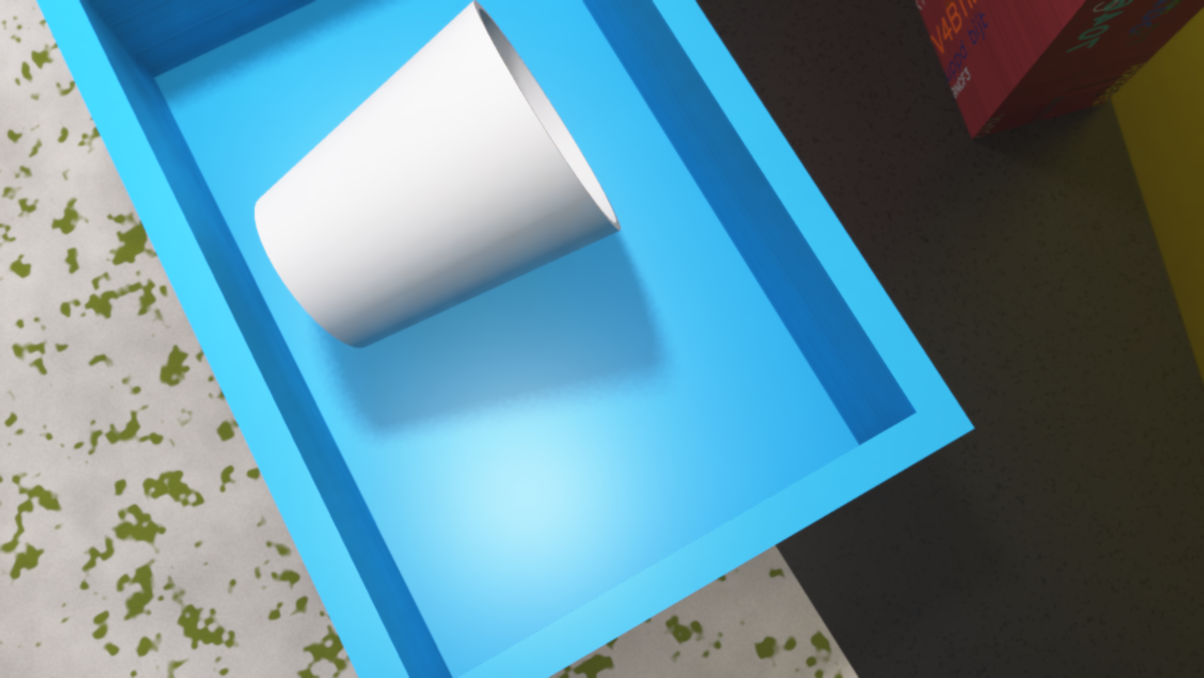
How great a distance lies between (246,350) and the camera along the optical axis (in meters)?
0.322

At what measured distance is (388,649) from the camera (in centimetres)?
30.0

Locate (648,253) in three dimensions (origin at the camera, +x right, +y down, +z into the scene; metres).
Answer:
(0.019, -0.034, 0.406)

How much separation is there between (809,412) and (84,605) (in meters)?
0.281

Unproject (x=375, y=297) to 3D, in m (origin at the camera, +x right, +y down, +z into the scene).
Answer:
(-0.074, -0.014, 0.331)

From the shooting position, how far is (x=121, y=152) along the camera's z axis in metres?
0.338

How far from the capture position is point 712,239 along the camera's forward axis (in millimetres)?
408

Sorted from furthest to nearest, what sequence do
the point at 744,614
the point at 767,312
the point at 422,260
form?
the point at 767,312 → the point at 744,614 → the point at 422,260

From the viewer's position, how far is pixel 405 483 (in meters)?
0.383

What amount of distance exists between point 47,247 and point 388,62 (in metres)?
0.157

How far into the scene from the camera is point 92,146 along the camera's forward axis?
0.420 metres

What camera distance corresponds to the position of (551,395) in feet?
1.286

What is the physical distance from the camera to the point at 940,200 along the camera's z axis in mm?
416

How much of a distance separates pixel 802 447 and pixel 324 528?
0.591 ft

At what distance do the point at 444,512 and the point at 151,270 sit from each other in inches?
6.09

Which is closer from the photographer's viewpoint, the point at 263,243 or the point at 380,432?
the point at 263,243

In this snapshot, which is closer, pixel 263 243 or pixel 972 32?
pixel 263 243

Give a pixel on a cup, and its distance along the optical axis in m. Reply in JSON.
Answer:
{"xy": [433, 191], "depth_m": 0.313}
